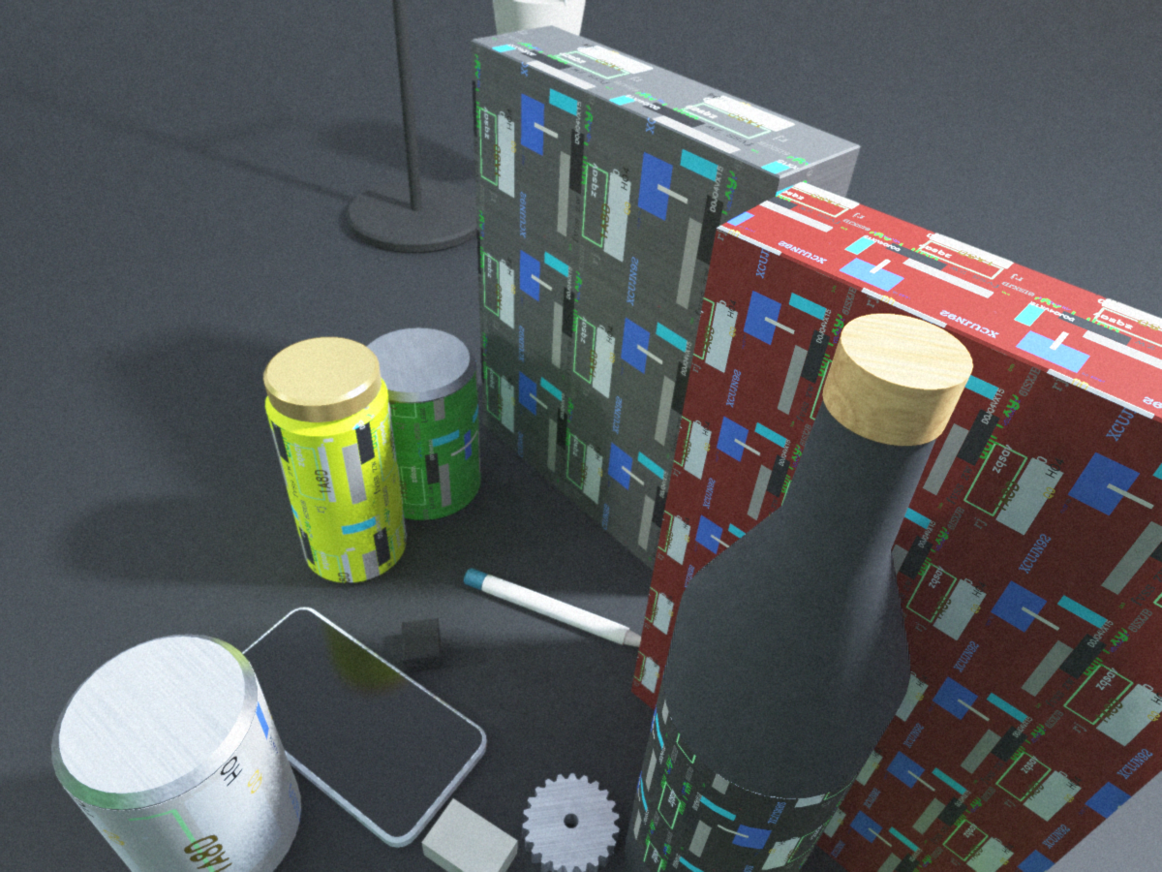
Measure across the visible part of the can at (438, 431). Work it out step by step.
Physical size ≈ 12.4 cm
Edges: (415, 328), (456, 512)
Size in the image = sqrt((456 - 415)^2 + (512 - 328)^2) = 189 px
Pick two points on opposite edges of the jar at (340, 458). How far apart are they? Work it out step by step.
Physical size ≈ 6.0 cm
Edges: (283, 473), (393, 445)
Size in the image = sqrt((393 - 283)^2 + (473 - 445)^2) = 114 px
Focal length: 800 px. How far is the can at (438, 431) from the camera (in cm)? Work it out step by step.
Depth = focal length * physical size / size in the image = 800 * 12.4 / 189 = 52.5 cm
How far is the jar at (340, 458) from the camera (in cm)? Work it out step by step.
Depth = focal length * physical size / size in the image = 800 * 6.0 / 114 = 42.1 cm
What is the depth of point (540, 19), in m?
0.745
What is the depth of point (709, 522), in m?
0.336
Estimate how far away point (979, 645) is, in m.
0.270
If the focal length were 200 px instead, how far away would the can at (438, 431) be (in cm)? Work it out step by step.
Depth = focal length * physical size / size in the image = 200 * 12.4 / 189 = 13.1 cm
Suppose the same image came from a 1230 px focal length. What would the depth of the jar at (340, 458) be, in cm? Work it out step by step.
Depth = focal length * physical size / size in the image = 1230 * 6.0 / 114 = 64.7 cm
